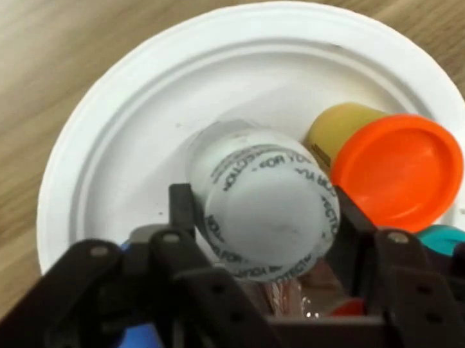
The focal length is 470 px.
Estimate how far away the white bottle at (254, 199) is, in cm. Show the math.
Actual size ≈ 3.9 cm
Endpoints: (203, 210), (330, 184)
Size in pixels = √((330 - 203)² + (210 - 184)²) = 130 px
Distance from the camera = focal length × actual size / size in pixels = 470 × 3.9 / 130 = 14.1 cm
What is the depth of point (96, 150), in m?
0.219
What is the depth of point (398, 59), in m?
0.210
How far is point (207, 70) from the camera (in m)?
0.213
